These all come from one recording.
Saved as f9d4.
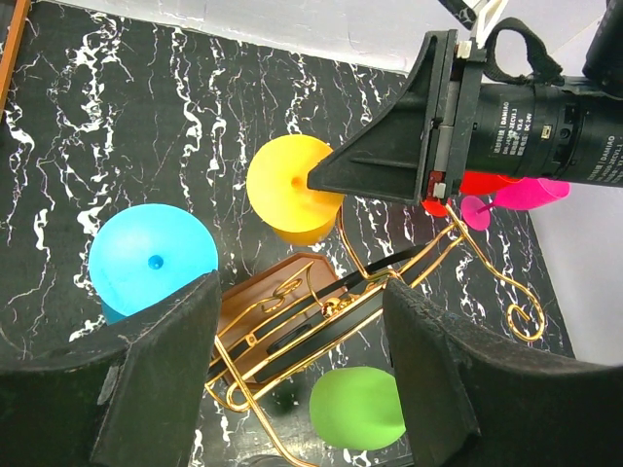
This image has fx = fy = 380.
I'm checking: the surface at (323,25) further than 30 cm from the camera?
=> yes
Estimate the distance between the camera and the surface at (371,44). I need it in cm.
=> 75.5 cm
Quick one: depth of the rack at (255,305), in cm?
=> 49.9 cm
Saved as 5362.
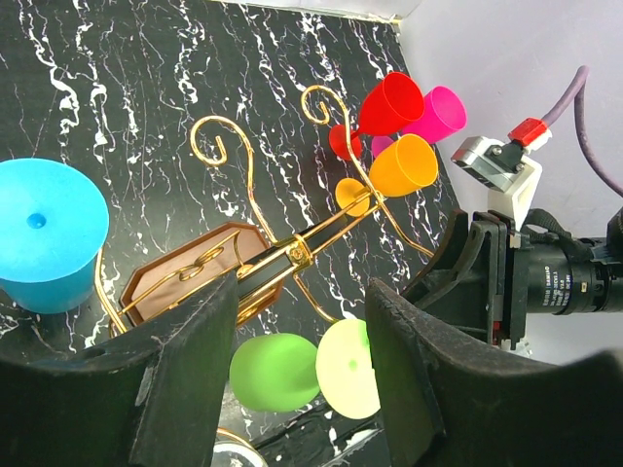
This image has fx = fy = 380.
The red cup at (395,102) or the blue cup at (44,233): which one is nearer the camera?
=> the blue cup
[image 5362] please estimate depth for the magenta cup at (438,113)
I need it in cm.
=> 66.3 cm
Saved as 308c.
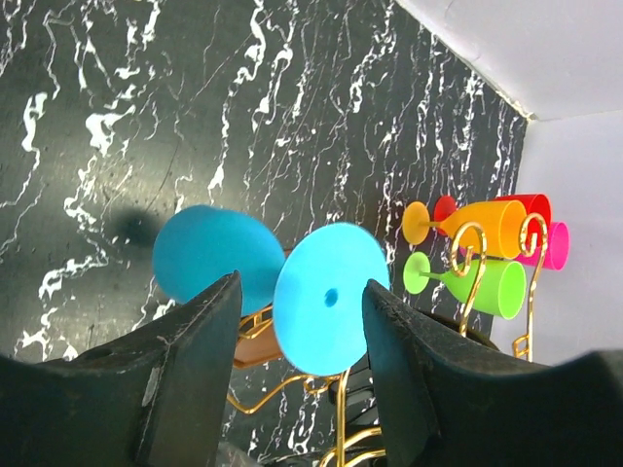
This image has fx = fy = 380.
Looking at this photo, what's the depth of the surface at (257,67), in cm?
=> 45.4 cm
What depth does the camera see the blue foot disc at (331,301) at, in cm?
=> 19.0 cm
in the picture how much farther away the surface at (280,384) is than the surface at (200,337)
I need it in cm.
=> 41.1 cm
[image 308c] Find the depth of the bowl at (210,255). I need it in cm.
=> 24.2 cm
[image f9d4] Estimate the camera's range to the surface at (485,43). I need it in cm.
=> 22.2 cm
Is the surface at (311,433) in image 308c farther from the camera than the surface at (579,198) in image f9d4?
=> no
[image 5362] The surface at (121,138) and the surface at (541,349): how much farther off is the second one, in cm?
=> 27.6 cm
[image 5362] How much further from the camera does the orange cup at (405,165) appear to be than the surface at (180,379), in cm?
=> 51.2 cm
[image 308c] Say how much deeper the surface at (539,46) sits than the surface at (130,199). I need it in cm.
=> 28.9 cm
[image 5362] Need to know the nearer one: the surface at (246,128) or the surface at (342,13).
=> the surface at (246,128)
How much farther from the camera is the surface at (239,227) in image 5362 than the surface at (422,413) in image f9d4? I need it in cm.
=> 47.1 cm
